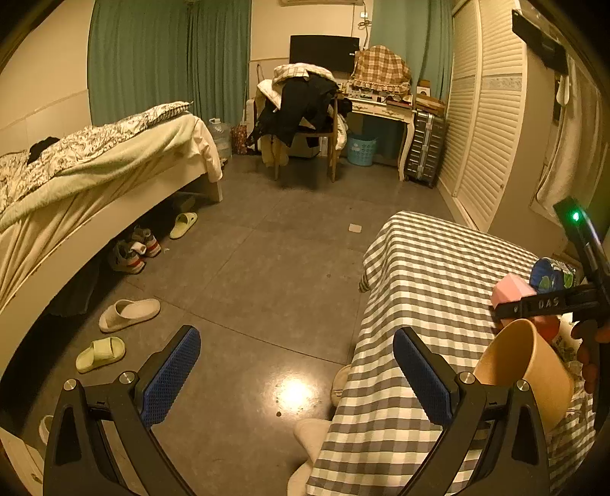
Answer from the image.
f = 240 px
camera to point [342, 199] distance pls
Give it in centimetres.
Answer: 157.3 centimetres.
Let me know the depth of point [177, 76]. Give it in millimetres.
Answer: 2070 millimetres.
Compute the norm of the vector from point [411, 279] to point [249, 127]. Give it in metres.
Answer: 2.691 metres.
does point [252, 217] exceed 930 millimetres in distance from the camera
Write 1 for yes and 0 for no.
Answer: 1
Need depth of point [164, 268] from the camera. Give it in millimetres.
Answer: 976 millimetres.
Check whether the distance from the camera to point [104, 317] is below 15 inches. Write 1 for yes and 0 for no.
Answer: 0
